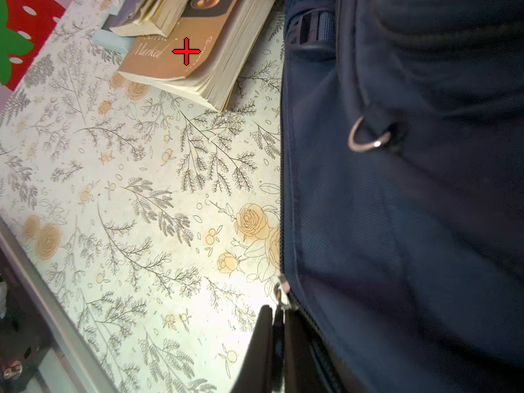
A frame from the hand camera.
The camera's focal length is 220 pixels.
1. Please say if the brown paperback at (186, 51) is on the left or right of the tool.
left
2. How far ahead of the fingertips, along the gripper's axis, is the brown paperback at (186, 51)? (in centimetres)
15.9 cm
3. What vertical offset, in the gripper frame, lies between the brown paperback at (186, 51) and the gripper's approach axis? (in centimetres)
up: 10.3 cm
